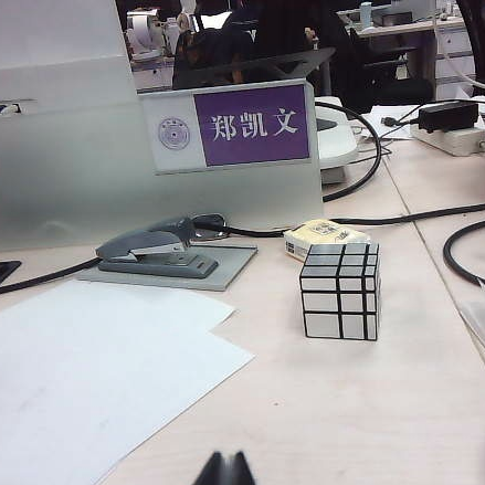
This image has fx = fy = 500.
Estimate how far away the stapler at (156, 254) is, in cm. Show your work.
Actual size ~ 5.4 cm
Opposite edges: (156, 224), (156, 275)
Size in pixels = 275 - 224 = 51 px
Distance from the camera = focal length * actual size / size in pixels = 500 * 5.4 / 51 = 52.9 cm
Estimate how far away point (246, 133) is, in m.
0.56
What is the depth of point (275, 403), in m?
0.34
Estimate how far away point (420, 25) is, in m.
3.51
